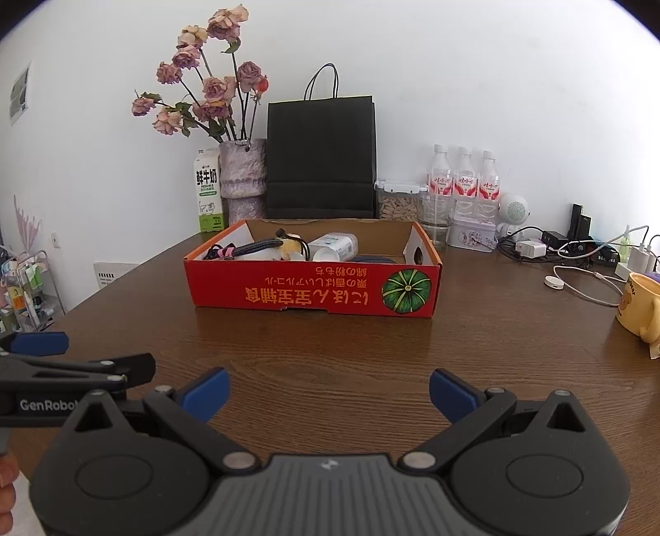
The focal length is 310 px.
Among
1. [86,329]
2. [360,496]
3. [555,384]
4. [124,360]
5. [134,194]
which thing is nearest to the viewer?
[360,496]

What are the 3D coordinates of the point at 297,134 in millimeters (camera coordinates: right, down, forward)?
(-77, -375, 630)

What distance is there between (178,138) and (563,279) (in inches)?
43.34

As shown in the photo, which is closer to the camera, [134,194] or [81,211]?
[134,194]

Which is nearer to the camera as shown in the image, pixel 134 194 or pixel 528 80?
pixel 528 80

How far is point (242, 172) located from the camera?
2.239 ft

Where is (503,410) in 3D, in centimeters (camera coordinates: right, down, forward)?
(4.9, 3.2, 7.2)

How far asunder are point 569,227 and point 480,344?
2.135 feet

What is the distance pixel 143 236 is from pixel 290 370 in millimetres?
1003

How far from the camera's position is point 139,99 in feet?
1.791

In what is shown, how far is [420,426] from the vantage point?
0.226 m

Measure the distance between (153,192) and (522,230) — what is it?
114.1 centimetres

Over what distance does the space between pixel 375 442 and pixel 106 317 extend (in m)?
0.426

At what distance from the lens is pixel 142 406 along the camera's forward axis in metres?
0.076

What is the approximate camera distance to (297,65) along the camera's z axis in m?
0.635

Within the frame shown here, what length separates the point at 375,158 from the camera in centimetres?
64.3

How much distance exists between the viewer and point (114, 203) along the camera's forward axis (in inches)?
37.31

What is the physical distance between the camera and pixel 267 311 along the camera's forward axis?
39.4 centimetres

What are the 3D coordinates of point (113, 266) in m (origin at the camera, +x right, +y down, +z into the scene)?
(-0.940, -0.134, 1.081)

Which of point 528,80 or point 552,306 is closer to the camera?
point 552,306

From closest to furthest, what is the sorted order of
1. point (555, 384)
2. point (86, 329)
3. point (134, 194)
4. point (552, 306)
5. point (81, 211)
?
point (555, 384) → point (86, 329) → point (552, 306) → point (134, 194) → point (81, 211)

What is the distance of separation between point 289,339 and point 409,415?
0.159 m

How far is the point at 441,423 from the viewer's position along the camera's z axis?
0.741 ft
